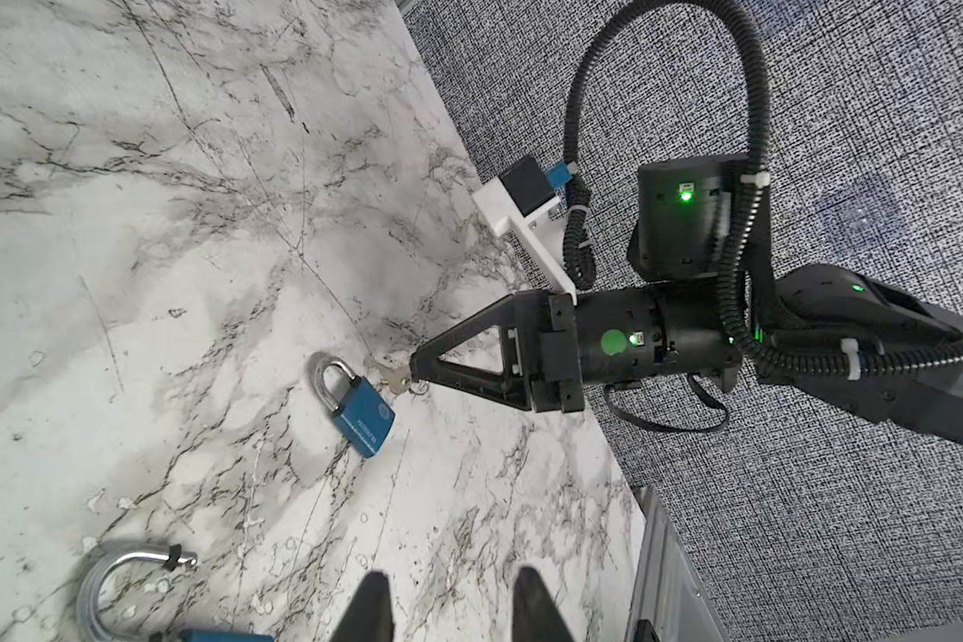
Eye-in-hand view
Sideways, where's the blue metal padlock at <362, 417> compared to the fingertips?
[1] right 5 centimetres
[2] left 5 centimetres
2

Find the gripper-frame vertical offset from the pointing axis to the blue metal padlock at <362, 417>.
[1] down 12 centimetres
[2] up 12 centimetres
1

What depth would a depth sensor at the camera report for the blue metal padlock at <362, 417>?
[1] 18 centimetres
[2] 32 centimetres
2

